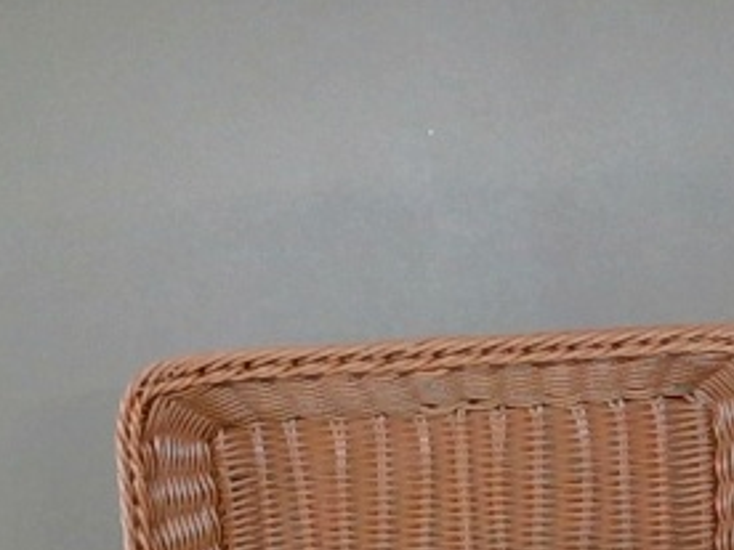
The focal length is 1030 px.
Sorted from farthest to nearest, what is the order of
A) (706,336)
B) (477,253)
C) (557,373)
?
(477,253) > (557,373) > (706,336)

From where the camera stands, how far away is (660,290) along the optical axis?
0.564m

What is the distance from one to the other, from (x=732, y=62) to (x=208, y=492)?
1.220ft

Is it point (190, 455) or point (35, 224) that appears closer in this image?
point (190, 455)

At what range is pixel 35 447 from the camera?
1.947 ft

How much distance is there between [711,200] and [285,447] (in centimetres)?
27.1

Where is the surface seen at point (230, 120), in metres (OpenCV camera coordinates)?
(-0.076, -0.084, 0.596)

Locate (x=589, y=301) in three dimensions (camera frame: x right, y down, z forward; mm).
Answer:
(123, 15, 568)

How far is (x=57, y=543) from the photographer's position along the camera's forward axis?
1.929 ft

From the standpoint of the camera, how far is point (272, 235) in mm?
589

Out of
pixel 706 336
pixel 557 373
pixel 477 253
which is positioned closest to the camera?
pixel 706 336

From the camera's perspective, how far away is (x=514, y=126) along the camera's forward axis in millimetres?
580

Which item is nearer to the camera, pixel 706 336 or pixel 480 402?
pixel 706 336

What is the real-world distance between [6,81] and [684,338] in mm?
402

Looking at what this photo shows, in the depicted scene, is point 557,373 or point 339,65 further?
point 339,65

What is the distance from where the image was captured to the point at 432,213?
58.1 centimetres

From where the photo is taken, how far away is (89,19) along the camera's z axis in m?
0.609

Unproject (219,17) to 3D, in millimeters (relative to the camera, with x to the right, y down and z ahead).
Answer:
(-82, -142, 601)

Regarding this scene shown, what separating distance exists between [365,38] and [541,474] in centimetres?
26.0

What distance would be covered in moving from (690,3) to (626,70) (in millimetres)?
49

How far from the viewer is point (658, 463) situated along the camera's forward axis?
0.552m

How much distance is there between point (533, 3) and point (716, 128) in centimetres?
12.1

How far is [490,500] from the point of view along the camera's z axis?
560mm
